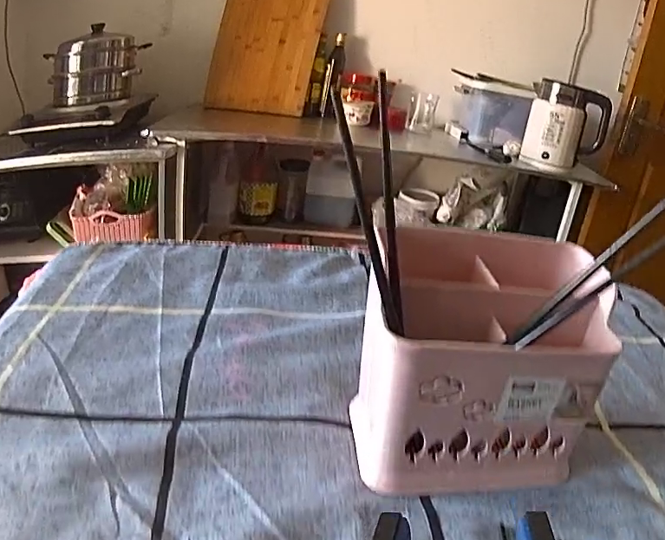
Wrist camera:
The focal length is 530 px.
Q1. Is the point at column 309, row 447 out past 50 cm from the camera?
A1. No

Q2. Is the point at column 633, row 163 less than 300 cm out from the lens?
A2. Yes

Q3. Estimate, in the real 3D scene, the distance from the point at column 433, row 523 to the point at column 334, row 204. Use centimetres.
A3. Approximately 139.8 cm

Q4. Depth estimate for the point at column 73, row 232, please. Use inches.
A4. Approximately 51.1 in

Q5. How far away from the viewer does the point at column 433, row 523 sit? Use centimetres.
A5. Approximately 28.3 cm

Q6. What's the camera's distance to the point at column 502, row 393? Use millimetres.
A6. Approximately 287 mm

